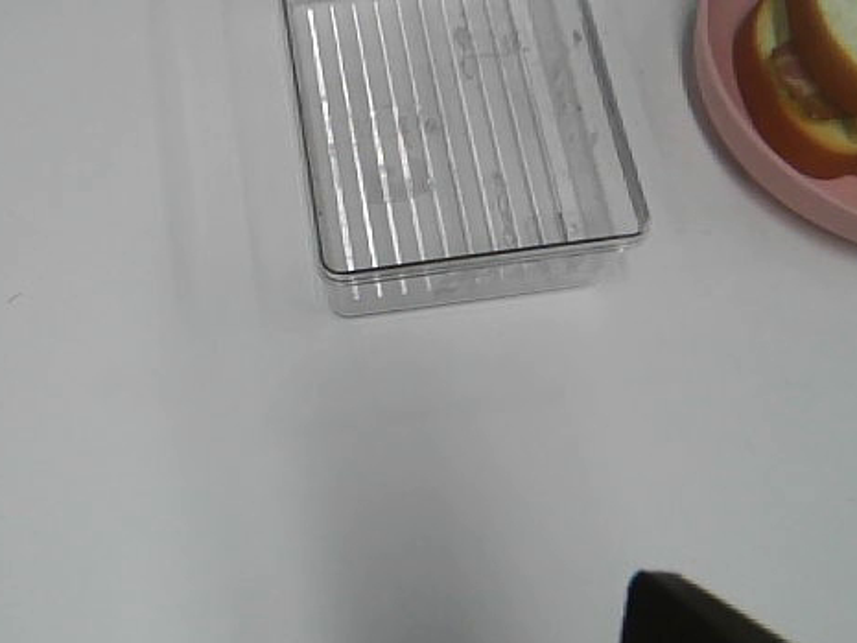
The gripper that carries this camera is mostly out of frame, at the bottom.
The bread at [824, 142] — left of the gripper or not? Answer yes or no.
no
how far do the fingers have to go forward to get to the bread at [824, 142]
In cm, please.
30.8 cm
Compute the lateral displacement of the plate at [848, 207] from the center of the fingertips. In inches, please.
right: 9.0 in
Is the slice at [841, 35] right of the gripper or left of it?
right
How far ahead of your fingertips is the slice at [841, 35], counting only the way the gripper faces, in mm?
302 mm
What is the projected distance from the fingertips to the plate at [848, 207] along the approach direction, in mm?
273 mm
